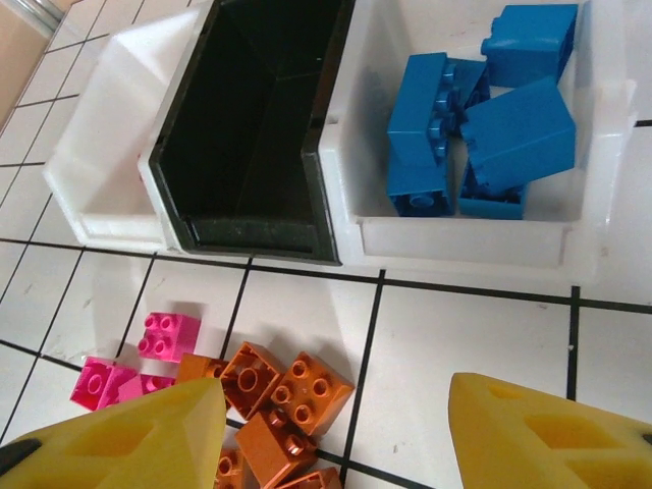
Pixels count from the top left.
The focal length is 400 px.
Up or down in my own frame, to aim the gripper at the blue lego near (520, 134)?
up
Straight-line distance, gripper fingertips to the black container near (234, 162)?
9.5 inches
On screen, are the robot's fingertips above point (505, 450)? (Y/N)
Y
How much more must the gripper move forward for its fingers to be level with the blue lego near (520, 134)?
4.3 inches
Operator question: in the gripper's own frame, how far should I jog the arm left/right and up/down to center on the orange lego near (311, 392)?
left: 0.4 inches, down: 3.5 inches
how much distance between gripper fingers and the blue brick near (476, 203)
5.8 inches
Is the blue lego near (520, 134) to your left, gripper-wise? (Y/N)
N
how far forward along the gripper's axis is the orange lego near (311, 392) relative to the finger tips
3.4 inches
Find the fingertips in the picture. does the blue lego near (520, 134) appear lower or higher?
higher
